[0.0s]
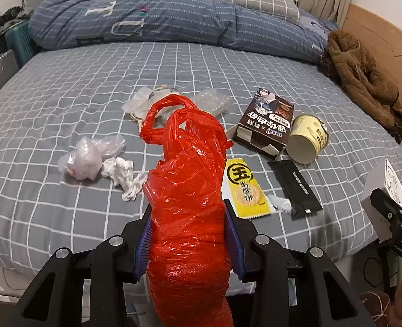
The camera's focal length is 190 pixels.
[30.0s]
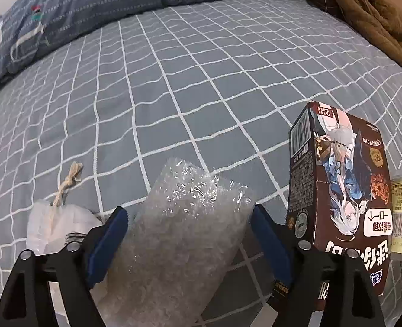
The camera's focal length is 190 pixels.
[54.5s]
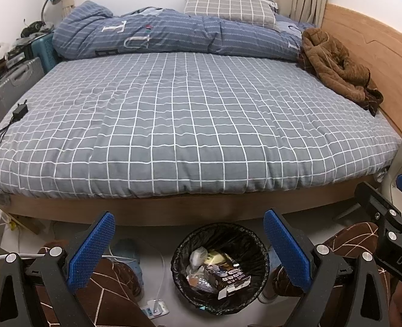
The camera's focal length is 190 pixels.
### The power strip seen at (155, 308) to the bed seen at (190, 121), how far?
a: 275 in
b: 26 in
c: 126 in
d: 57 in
b

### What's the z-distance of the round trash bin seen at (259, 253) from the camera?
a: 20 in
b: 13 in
a

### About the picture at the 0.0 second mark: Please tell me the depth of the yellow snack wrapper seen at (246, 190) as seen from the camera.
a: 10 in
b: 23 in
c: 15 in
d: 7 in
a

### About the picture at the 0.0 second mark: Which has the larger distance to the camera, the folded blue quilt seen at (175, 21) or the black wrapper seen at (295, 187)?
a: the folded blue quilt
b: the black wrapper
a

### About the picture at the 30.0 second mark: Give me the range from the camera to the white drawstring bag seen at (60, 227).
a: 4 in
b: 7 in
a

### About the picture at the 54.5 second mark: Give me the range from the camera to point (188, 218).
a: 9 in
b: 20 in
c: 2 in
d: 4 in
b

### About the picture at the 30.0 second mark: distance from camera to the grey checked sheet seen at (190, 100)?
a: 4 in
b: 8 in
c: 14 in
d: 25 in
b

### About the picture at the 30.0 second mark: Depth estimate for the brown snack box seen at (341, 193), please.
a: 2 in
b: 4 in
b

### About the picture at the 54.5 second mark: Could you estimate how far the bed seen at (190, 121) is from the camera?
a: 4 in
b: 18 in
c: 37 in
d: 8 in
b

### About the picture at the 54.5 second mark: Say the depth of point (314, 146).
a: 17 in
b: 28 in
a

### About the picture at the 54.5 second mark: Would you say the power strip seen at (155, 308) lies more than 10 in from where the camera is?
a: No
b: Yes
b

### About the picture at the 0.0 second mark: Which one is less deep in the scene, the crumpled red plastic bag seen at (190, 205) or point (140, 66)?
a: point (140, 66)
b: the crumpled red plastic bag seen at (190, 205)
b

